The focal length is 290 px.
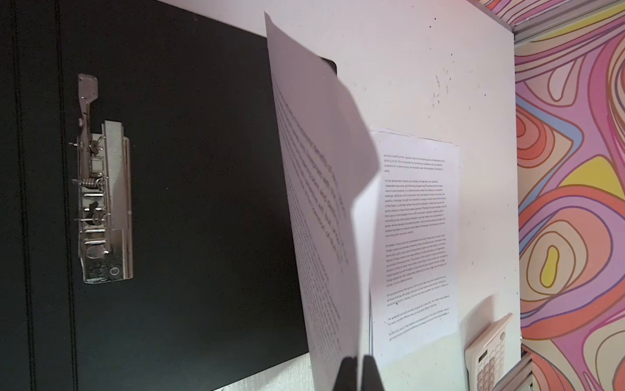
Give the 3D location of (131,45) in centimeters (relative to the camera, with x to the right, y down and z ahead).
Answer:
(-13.5, -10.6, 25.2)

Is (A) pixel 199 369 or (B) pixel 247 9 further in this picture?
(B) pixel 247 9

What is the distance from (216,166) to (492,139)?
53.6 cm

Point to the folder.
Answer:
(203, 180)

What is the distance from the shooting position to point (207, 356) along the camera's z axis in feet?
0.88

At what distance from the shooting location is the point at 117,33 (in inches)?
9.74

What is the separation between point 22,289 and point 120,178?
86 mm

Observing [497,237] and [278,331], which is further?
[497,237]

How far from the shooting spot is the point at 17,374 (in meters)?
0.21

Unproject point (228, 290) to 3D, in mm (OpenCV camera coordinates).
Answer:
(-74, 82, 279)

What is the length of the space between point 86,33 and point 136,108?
0.171ft

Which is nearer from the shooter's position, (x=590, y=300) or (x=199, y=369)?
(x=199, y=369)

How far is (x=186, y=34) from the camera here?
0.27m

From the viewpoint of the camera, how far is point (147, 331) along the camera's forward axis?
0.25 meters

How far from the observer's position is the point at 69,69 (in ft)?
0.76

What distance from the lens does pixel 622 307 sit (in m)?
0.50

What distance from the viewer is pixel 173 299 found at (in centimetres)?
25.7

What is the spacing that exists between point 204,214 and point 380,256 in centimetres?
22.2
